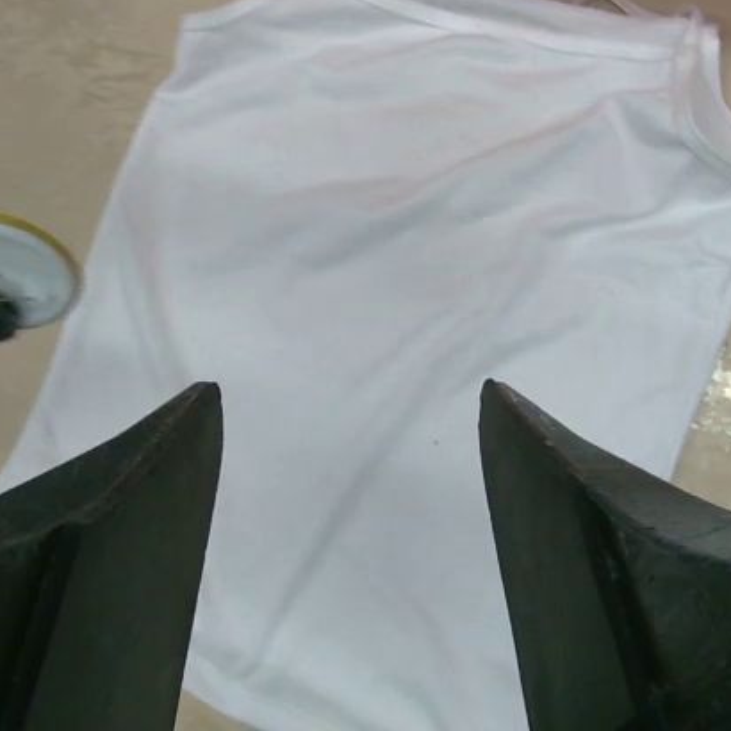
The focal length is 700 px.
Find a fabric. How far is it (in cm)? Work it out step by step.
Location: (405, 188)
Opposite edges: (102, 222), (677, 450)
Apparent size = √((677 - 102)² + (450 - 222)²) = 619 px
Real size ≈ 31.5 cm
Depth = focal length · real size / apparent size = 700 · 31.5 / 619 = 35.6 cm
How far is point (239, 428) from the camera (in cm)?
35.5
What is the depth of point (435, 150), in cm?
35.2
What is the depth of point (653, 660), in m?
0.063
